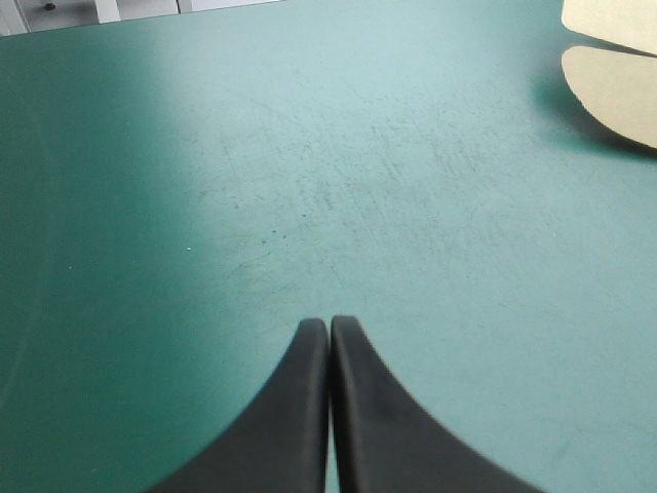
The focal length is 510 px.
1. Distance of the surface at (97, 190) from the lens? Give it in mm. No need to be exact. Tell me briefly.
It's roughly 440 millimeters from the lens.
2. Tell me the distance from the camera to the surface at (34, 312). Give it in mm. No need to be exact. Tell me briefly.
Its depth is about 352 millimeters.
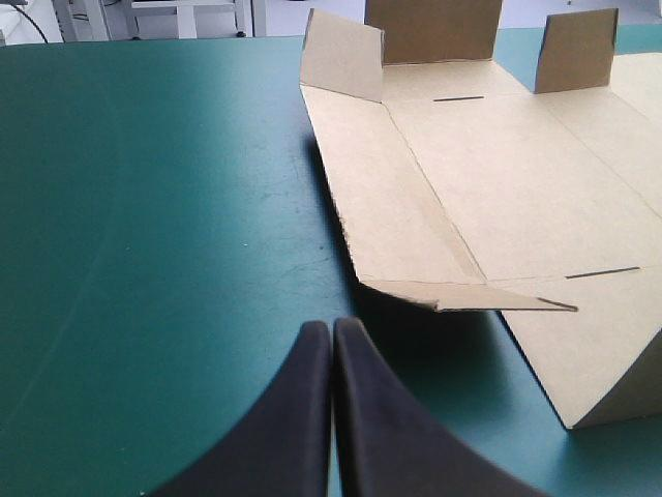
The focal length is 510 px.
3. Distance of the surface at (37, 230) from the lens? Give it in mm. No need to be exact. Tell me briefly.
It's roughly 390 millimeters from the lens.
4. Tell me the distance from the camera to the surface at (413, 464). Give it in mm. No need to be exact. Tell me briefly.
Its depth is about 64 millimeters.
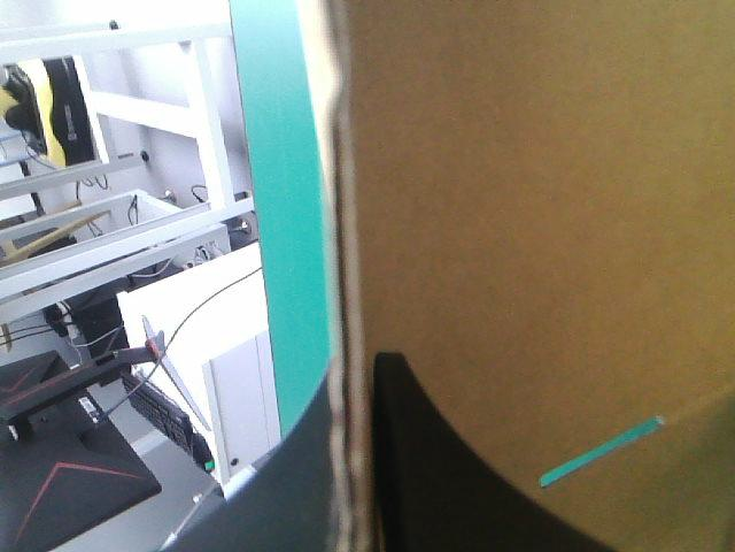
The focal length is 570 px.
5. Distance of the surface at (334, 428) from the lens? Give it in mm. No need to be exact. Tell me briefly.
It's roughly 87 millimeters from the lens.
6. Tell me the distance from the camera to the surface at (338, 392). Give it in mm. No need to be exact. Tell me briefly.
Its depth is about 98 millimeters.
